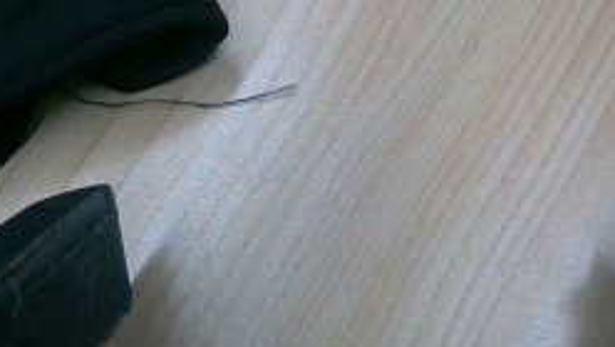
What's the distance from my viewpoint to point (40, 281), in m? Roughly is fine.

~0.06 meters

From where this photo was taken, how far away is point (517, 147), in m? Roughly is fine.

~0.10 meters

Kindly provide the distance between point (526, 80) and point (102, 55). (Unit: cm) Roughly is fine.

~8 centimeters

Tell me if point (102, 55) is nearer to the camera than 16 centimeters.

Yes

